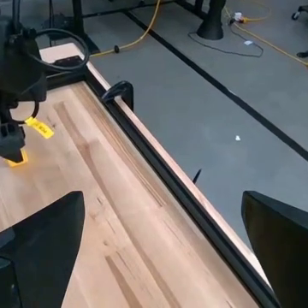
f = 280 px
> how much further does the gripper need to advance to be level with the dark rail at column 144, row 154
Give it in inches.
About 14.8 in
